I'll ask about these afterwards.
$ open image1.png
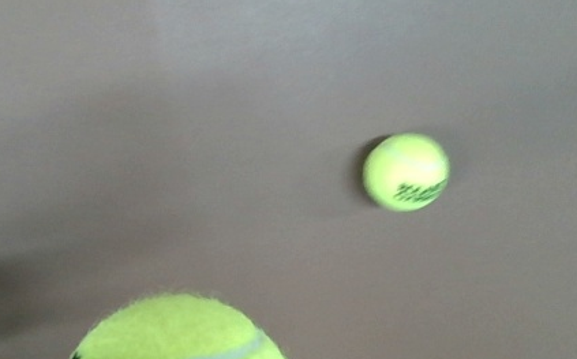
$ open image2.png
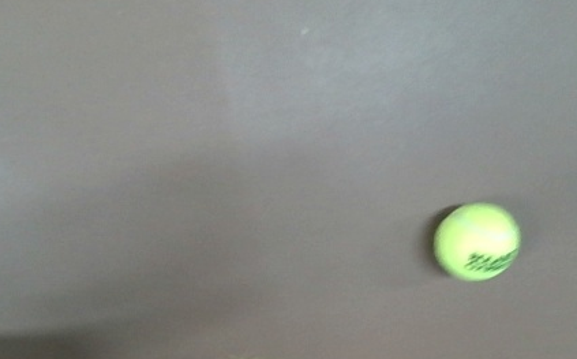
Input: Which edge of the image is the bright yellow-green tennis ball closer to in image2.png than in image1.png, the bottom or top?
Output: bottom
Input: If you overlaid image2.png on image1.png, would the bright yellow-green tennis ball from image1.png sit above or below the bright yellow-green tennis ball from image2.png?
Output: above
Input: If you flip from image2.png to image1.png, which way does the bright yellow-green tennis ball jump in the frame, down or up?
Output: up
